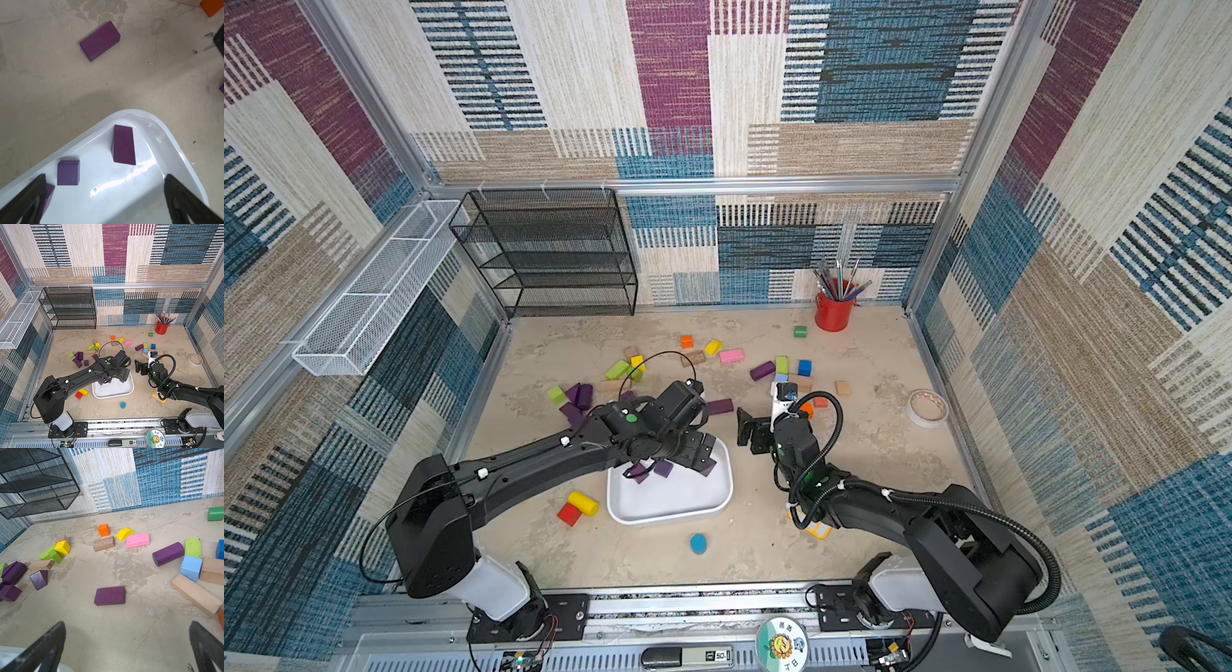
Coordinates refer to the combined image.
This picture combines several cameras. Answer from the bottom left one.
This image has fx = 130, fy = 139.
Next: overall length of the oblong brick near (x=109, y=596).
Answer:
0.062 m
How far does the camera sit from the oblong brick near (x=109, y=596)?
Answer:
0.244 m
